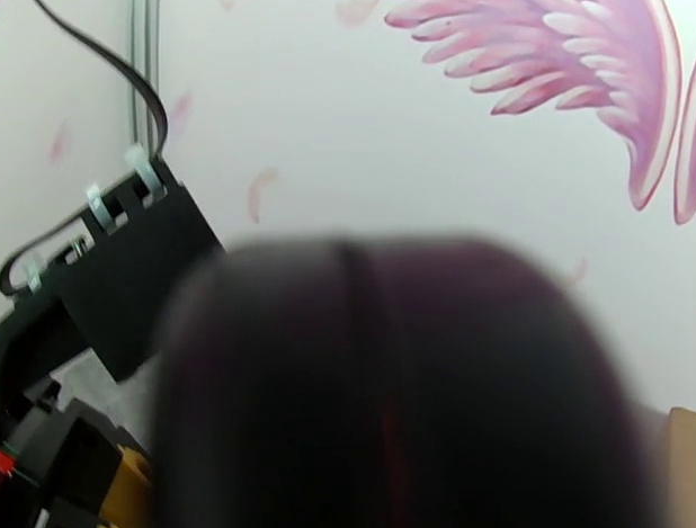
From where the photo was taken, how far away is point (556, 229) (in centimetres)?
38.3

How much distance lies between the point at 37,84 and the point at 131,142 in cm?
16.9

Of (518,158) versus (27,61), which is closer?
(518,158)

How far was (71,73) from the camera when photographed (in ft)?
1.518

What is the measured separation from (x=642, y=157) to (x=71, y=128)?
60.8 cm

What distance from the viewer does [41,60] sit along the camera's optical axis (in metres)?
0.418

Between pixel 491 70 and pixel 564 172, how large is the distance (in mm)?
106

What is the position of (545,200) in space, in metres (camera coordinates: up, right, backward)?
(0.056, 0.170, -0.380)

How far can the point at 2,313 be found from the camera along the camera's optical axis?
1.509 ft

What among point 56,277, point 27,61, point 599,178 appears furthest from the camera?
point 27,61

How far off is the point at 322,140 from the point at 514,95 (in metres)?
0.198

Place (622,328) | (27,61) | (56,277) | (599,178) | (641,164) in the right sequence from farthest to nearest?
(27,61) > (622,328) > (599,178) > (641,164) > (56,277)

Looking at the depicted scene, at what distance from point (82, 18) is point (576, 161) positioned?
1.849ft

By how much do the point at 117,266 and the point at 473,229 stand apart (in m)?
0.365

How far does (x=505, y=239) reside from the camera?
411 mm

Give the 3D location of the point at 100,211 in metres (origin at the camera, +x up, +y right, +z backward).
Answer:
(0.015, -0.064, -0.111)

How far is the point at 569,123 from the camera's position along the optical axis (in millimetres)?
347

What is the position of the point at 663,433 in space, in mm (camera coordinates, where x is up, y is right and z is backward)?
(-115, 222, -256)

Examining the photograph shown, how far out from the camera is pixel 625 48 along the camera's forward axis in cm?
29.7

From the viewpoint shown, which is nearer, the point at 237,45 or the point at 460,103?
the point at 460,103

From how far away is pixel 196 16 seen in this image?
490 mm

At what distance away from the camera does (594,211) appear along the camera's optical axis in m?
0.360

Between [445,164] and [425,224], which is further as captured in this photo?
[425,224]
